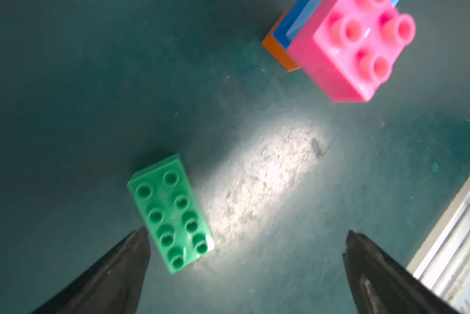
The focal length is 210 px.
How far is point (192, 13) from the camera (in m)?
0.140
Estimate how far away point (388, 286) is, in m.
0.072
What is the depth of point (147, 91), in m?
0.135
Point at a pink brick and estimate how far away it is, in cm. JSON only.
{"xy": [352, 39], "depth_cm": 7.0}
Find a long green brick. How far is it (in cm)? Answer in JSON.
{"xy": [159, 187], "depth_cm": 12.2}
